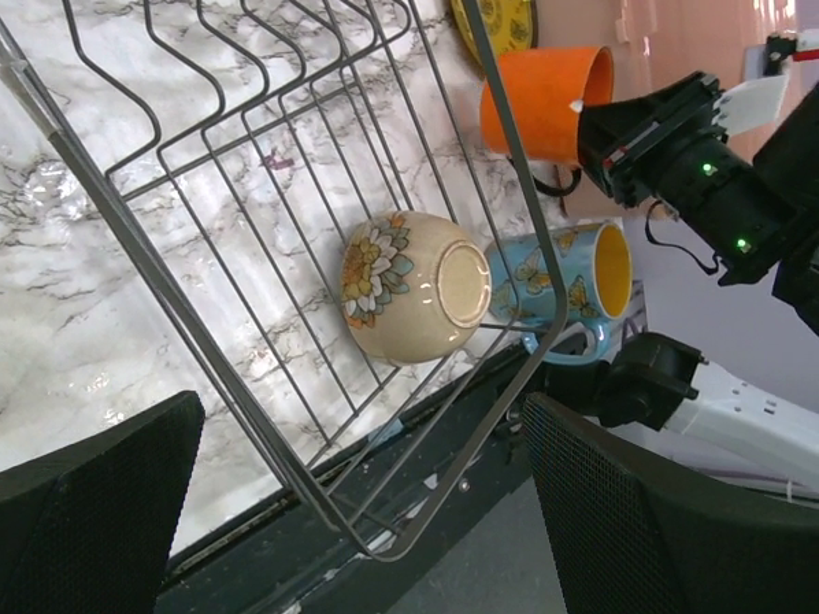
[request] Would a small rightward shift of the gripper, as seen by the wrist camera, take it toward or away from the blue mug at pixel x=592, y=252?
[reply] toward
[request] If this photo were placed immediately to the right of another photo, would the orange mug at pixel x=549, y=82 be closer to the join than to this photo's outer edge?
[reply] no
